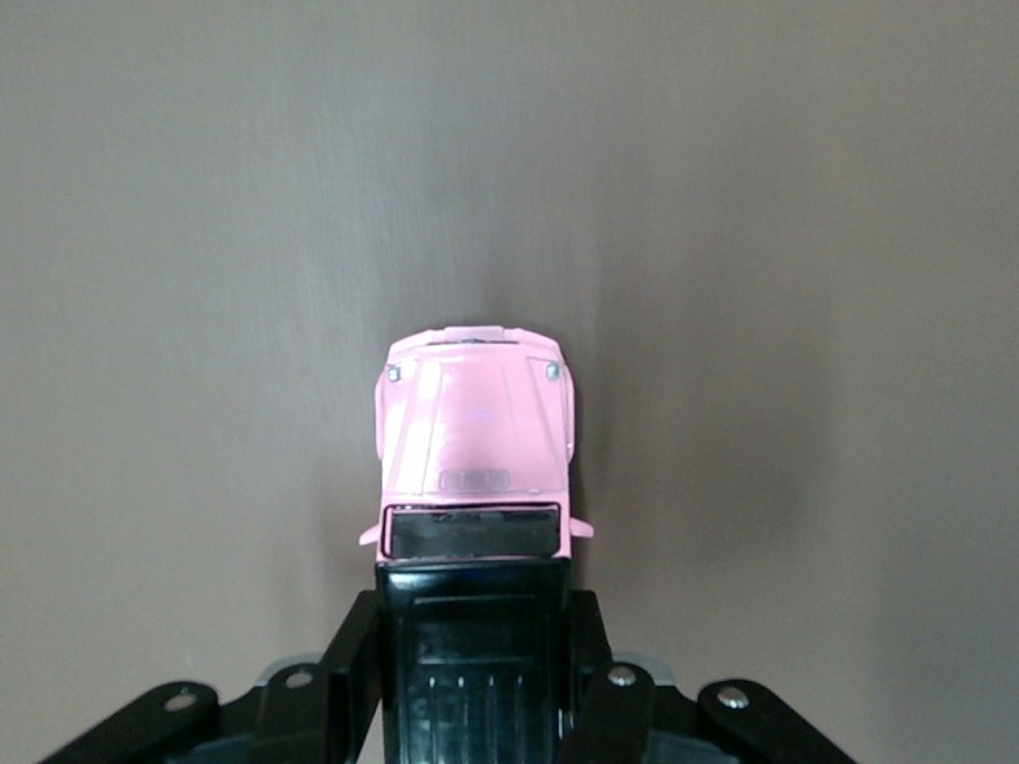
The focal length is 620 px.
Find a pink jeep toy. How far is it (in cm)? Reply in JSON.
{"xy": [472, 398], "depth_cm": 14.6}
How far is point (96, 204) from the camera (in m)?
0.17
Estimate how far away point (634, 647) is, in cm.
18.6
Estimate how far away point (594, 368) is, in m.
0.18
